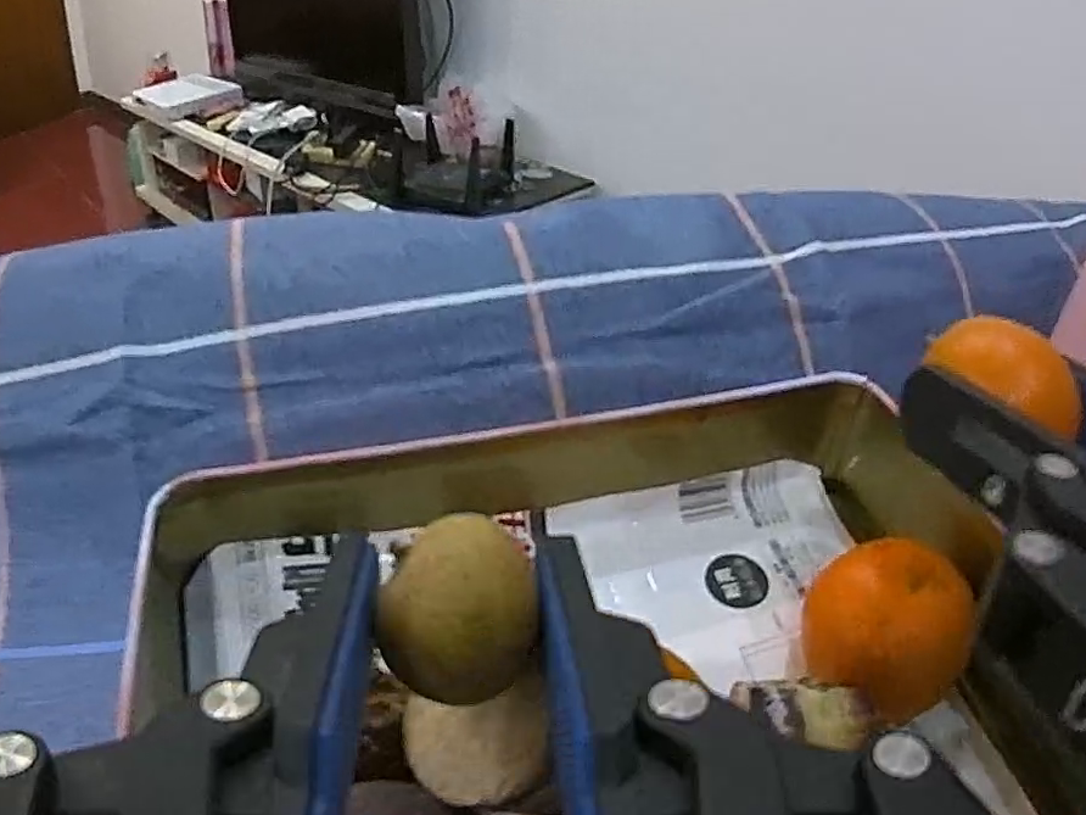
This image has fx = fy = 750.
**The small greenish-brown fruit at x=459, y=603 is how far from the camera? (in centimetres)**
Roughly 10.1 centimetres.

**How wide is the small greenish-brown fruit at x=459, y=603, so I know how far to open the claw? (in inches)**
I'd estimate 0.9 inches.

